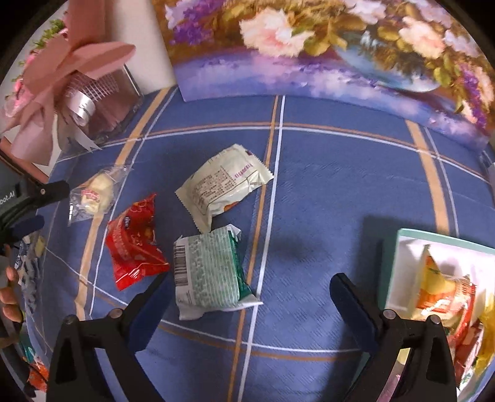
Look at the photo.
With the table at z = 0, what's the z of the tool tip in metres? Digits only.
0.027

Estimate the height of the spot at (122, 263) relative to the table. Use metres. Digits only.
0.038

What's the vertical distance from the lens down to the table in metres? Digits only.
0.159

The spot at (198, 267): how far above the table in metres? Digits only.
0.027

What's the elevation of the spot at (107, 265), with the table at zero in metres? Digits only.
0.000

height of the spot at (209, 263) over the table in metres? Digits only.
0.026

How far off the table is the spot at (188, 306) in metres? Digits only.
0.023

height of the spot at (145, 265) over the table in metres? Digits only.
0.030

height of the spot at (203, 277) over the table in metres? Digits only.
0.027

